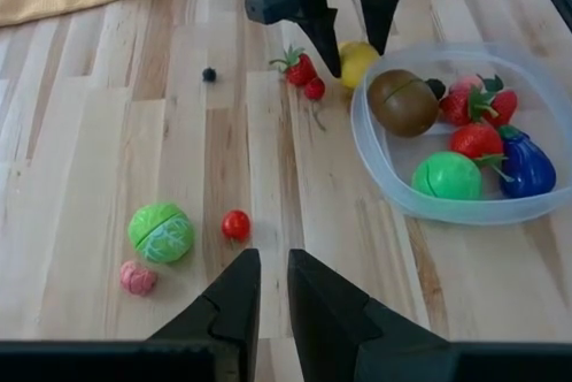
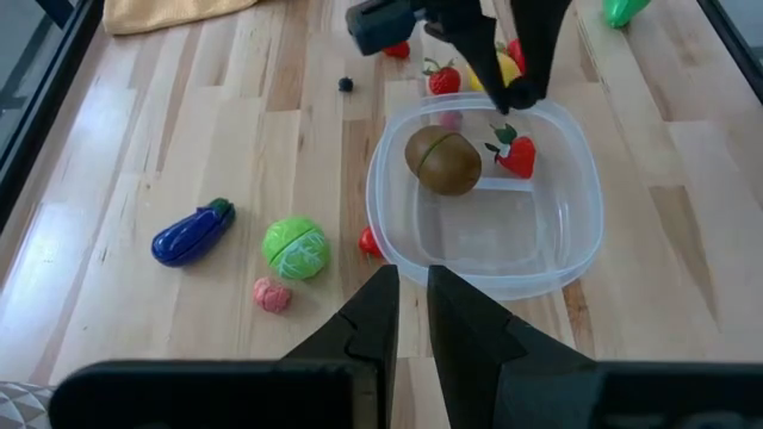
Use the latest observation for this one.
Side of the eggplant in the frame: left.
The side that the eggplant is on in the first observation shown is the right.
